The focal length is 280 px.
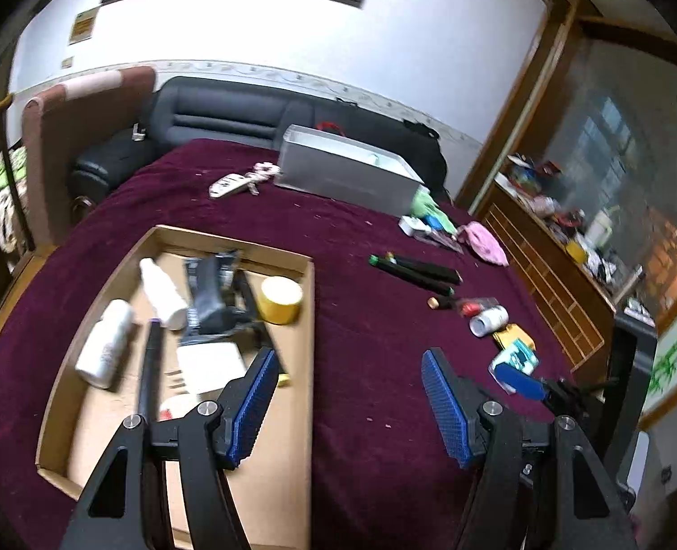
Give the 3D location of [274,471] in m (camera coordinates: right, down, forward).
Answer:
(-0.049, 0.145, 0.163)

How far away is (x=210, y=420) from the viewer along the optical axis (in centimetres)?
6.7

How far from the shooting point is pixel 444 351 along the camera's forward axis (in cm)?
32.2

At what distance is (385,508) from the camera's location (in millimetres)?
161

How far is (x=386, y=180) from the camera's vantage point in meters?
0.500

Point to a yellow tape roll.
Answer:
(281,300)

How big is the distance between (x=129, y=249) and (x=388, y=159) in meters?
0.588

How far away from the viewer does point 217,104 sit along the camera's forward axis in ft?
3.678

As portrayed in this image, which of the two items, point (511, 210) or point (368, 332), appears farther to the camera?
point (511, 210)

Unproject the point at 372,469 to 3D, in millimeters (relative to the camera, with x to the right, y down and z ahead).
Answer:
(27, 162, 187)

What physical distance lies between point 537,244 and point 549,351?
768 mm

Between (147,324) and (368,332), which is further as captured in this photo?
(368,332)

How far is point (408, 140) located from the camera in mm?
1421

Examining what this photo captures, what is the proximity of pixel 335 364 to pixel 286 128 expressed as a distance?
4.320ft

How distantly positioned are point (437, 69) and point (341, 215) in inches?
59.58

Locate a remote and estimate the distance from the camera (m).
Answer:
(230,185), 0.423 m

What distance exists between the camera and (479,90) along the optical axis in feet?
4.363

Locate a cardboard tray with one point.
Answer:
(308, 339)

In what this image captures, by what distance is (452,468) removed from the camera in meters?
0.201

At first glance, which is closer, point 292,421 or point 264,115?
point 292,421
